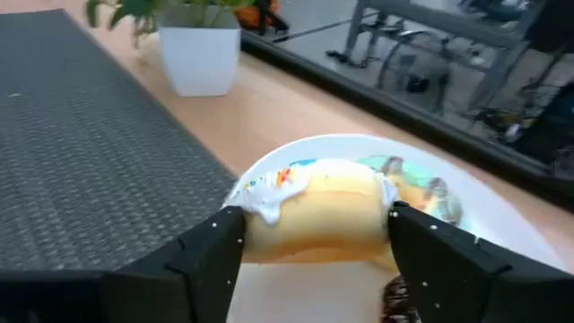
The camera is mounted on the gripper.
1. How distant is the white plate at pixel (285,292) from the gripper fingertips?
Around 2.5 inches
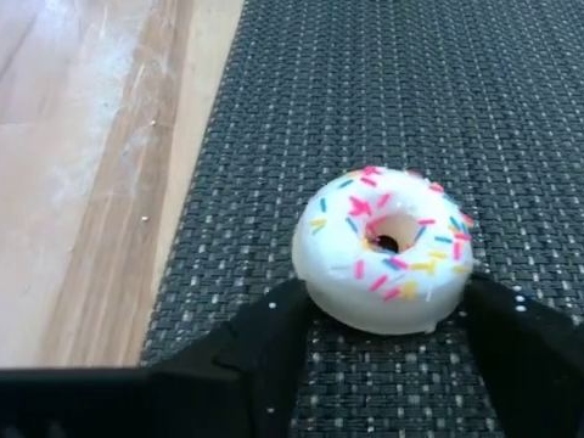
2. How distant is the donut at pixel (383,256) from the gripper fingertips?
Around 0.7 inches
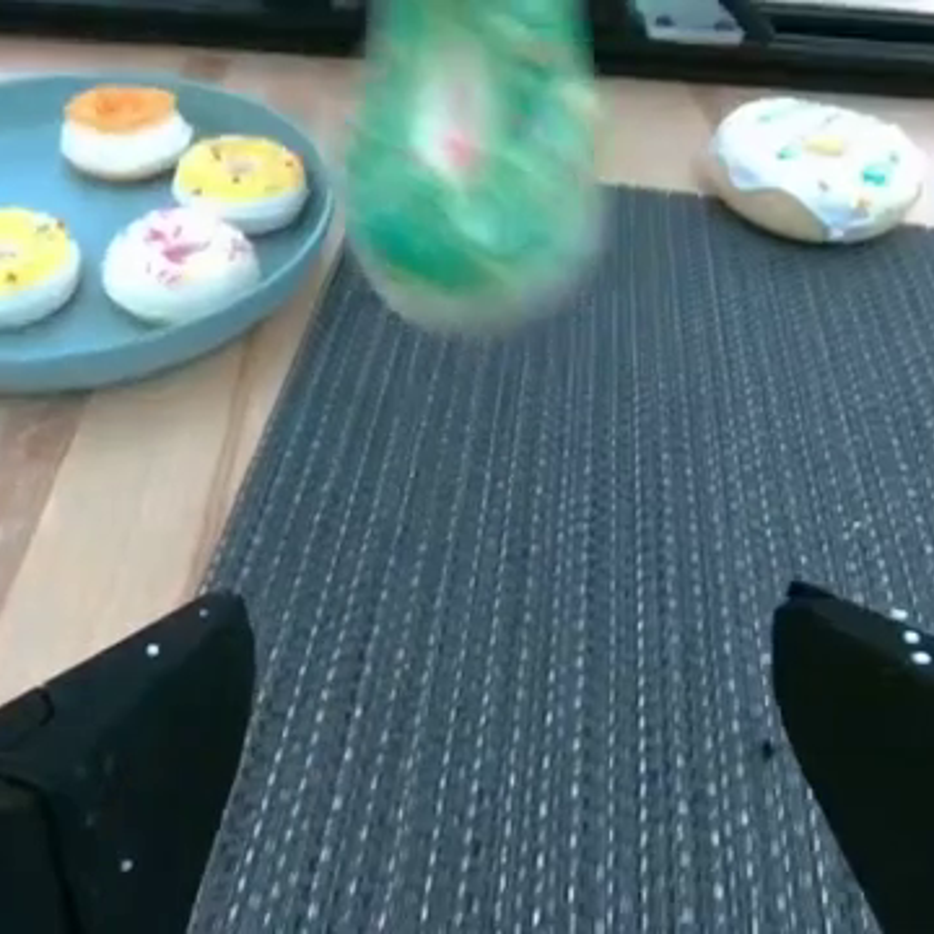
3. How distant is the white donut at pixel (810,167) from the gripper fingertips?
Around 11.0 inches
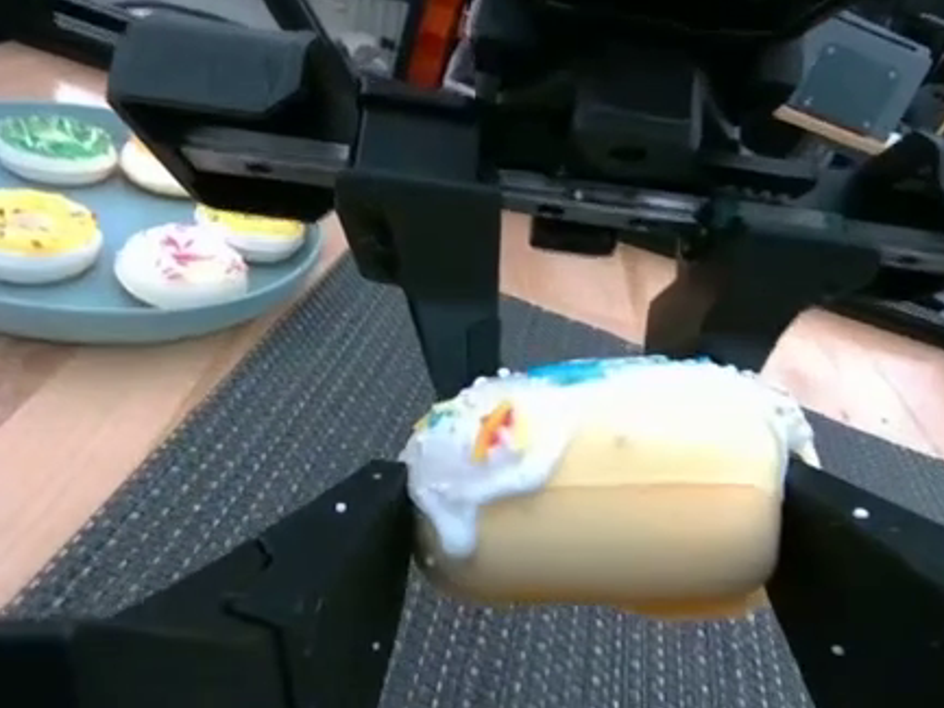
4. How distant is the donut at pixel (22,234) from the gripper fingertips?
Around 10.0 inches
